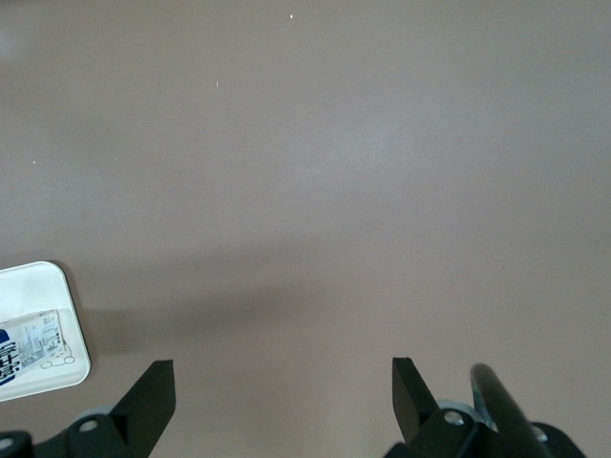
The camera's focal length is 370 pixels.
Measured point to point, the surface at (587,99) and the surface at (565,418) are 54.3 centimetres apart.
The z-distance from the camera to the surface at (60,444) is 9.9 centimetres.
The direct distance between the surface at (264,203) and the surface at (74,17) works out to 41.3 centimetres.
